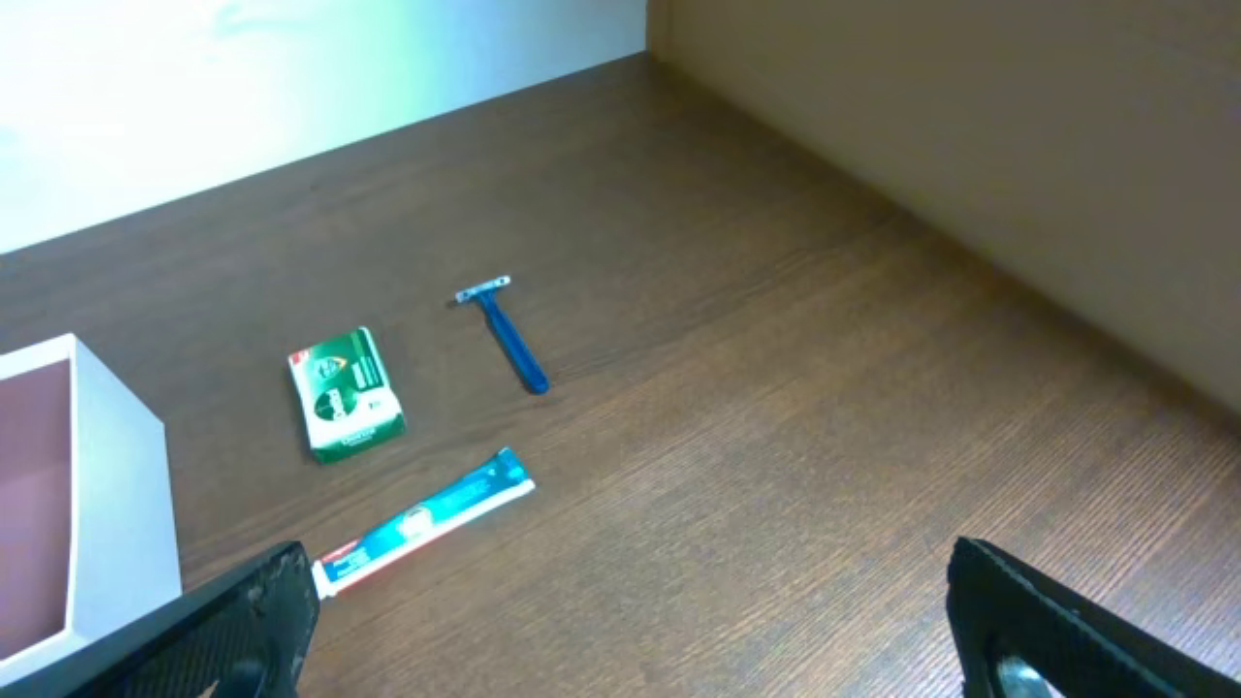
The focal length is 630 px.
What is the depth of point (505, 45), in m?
0.70
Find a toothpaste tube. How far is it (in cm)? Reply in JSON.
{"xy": [497, 483], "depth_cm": 38.4}
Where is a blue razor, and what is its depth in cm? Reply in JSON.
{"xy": [479, 291], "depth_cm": 49.9}
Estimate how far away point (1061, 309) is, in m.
0.49
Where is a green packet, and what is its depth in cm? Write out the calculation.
Pixel: (351, 408)
Endpoints: (304, 411), (387, 379)
Size in the image = sqrt((387 - 304)**2 + (411 - 379)**2) = 89 px
Physical size ~ 5.5 cm
Distance = focal length * physical size / size in the image = 630 * 5.5 / 89 = 38.9 cm
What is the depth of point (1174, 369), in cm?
44.5
